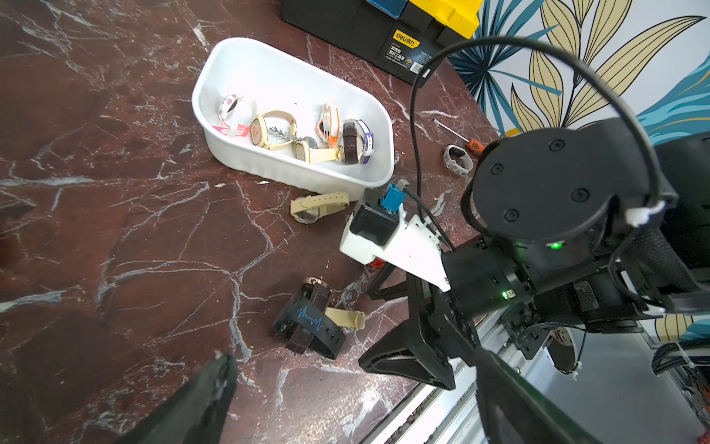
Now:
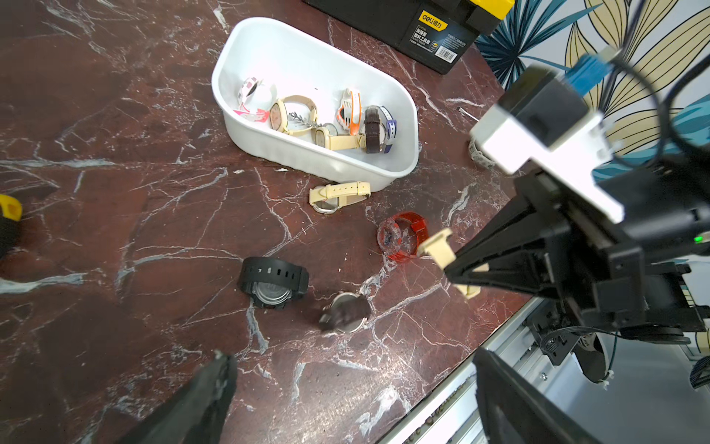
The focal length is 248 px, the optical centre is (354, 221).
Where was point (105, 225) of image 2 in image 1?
[85, 242]
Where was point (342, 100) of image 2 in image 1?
[322, 114]
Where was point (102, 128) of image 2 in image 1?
[81, 146]
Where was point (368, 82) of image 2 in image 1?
[345, 97]
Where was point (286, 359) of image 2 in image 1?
[270, 367]
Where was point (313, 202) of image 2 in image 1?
[294, 213]
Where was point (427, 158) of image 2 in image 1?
[404, 167]
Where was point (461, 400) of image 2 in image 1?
[441, 397]
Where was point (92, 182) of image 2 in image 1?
[70, 200]
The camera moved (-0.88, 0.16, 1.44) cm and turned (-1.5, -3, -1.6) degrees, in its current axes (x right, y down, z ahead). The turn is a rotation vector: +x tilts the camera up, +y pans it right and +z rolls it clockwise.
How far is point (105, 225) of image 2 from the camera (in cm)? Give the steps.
Match in image 1: (85, 242)
Lens distortion: small
Corrected for the turn = (85, 242) rotated by (1.5, 3, 1.6) degrees = (112, 228)
Parallax in x = 112 - 105 = 7 px, too small to triangulate
Depth ≈ 22.3 cm
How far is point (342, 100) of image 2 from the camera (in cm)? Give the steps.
Match in image 1: (322, 114)
Lens distortion: small, but non-square pixels can throw off triangulation
Depth ≈ 37.7 cm
